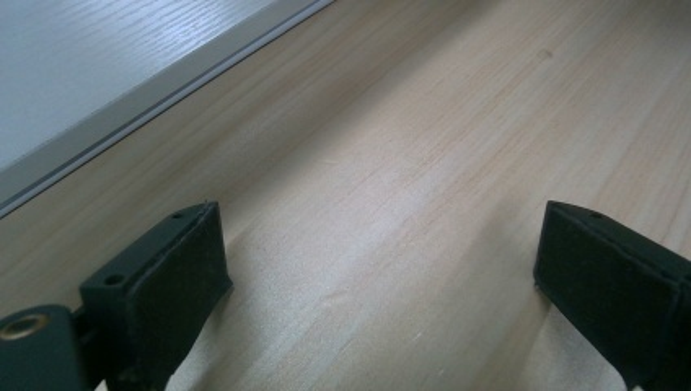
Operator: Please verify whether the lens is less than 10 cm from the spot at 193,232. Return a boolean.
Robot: True
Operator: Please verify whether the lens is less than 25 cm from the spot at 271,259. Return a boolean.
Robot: True
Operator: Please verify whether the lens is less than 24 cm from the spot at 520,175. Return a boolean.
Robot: True
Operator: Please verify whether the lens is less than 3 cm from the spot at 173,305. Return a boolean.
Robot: False
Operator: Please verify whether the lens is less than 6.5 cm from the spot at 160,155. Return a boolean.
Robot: False
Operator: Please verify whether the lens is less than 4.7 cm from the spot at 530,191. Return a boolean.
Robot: False
